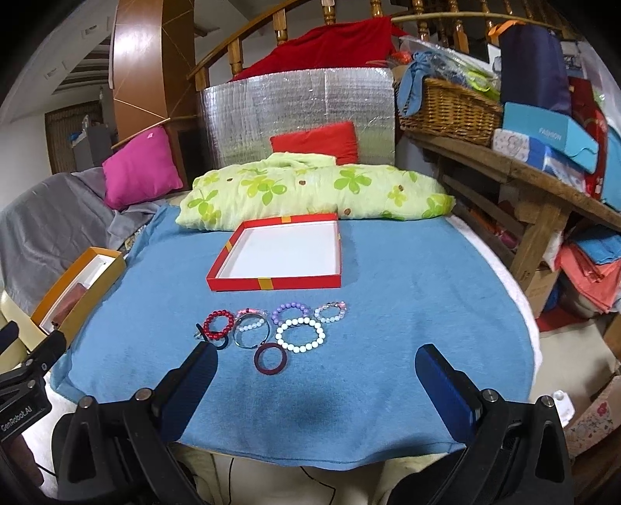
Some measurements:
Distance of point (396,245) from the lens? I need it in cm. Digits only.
53.7
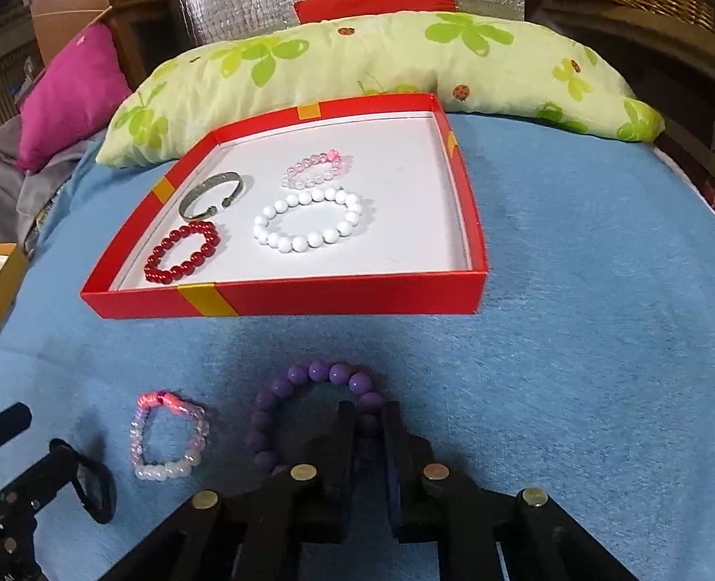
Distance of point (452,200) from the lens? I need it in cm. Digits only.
20.3
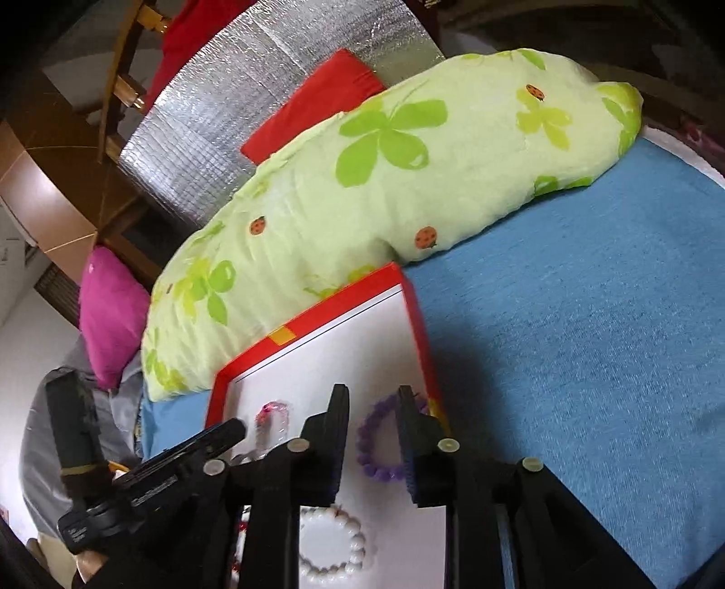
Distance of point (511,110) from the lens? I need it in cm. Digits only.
15.0
